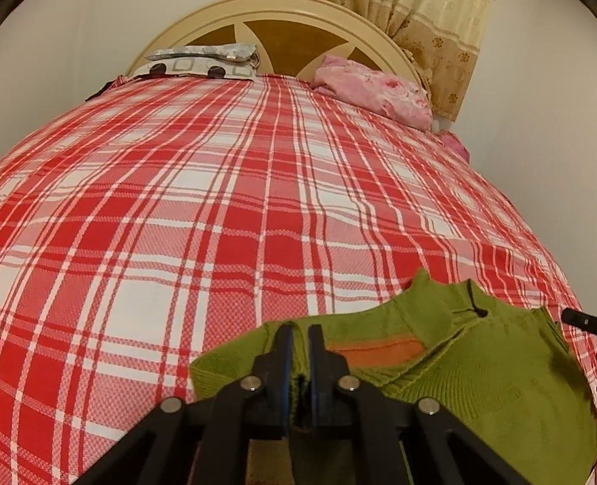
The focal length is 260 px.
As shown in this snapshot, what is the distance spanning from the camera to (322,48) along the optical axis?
1.111 m

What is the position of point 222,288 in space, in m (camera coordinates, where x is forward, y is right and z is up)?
(0.171, -0.053, -0.031)

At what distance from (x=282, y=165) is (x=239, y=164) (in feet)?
0.187

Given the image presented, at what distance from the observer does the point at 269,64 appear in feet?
3.824

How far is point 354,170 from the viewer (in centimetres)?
38.6

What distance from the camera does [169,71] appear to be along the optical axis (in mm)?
835

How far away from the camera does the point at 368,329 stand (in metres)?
0.166

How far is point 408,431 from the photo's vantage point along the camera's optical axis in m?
0.056

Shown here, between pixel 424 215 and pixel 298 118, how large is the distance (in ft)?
1.225

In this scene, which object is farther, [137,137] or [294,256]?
[137,137]

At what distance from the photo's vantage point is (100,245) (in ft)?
0.542

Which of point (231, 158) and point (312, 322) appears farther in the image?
point (231, 158)

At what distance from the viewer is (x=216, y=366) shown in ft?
0.386

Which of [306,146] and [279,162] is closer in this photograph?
[279,162]

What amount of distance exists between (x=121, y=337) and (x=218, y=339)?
0.063 metres

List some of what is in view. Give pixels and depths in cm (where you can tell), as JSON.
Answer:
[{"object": "grey patterned pillow", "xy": [198, 63], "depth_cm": 87.4}, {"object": "cream headboard", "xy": [274, 10]}, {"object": "bed", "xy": [223, 191], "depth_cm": 25.3}, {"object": "pink pillow", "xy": [371, 90], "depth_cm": 94.6}, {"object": "small sweater", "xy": [496, 380]}]

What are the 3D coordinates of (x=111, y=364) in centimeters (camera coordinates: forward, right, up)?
(10.9, -11.0, -6.7)

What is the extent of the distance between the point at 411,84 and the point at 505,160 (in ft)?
3.324
